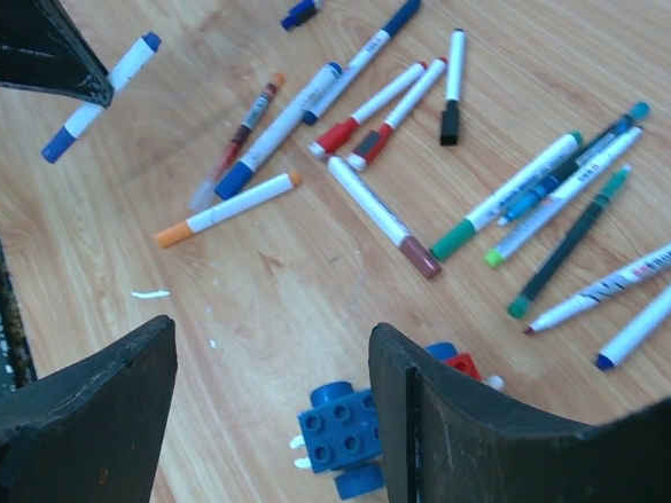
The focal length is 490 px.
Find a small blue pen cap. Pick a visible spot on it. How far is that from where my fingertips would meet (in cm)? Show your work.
Where the fingertips would meet: at (271, 331), depth ≈ 14.9 cm
Small blue pen cap: at (236, 178), depth ≈ 38.3 cm
Ahead = object depth − fingertip depth = 38.3 − 14.9 = 23.4 cm
Right of the fingertips ≈ -3.6 cm
Down from the fingertips ≈ -9.1 cm
Distance = √(ahead² + right² + down²) = √(23.4² + (-3.6)² + (-9.1)²) = 25.4 cm
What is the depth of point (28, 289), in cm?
42.4
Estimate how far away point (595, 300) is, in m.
0.275
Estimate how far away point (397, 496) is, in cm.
10.9
